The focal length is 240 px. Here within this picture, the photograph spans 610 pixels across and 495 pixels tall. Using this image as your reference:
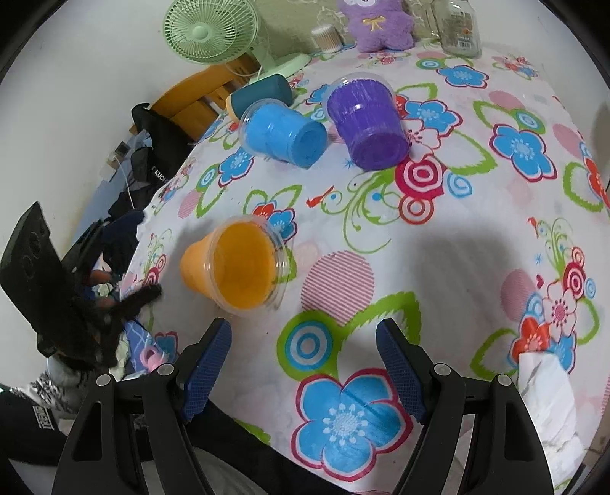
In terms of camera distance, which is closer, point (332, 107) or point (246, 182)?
point (332, 107)

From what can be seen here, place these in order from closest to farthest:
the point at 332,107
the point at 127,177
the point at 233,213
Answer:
the point at 332,107 < the point at 233,213 < the point at 127,177

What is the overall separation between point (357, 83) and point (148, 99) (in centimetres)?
114.7

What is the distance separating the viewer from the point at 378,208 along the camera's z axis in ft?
0.61

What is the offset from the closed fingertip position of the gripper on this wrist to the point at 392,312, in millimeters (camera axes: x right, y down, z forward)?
(61, -1, 23)

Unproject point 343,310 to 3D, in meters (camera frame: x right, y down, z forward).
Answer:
(0.030, 0.037, 0.169)

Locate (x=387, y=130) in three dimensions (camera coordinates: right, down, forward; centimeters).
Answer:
(6.6, -10.3, 15.5)

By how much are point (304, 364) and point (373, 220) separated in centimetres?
12.6

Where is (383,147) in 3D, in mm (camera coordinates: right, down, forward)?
(67, -95, 172)

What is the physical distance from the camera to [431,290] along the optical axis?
0.473 ft

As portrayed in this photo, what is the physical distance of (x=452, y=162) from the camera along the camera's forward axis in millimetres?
169

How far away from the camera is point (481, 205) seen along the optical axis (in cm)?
14.4

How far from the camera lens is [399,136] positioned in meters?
0.16

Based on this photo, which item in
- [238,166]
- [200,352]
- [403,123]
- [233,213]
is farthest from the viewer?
[238,166]

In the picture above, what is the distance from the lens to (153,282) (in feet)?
1.02

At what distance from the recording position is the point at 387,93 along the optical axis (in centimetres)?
16.9

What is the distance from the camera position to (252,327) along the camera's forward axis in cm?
19.8

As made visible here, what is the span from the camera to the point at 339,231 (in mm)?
196

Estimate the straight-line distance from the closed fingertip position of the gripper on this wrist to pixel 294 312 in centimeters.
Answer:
5.8

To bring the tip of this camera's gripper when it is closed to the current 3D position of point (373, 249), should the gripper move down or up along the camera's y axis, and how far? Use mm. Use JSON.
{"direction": "up", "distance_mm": 45}

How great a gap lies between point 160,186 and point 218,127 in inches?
24.01

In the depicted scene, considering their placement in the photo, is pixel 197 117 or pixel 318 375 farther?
pixel 197 117

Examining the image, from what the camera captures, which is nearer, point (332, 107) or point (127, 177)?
point (332, 107)

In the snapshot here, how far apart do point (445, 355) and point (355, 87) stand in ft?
0.74

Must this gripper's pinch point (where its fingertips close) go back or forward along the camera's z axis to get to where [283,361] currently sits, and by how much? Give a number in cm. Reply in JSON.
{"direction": "forward", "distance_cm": 4.4}

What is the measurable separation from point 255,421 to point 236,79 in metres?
0.82

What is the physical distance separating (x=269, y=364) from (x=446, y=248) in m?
0.16
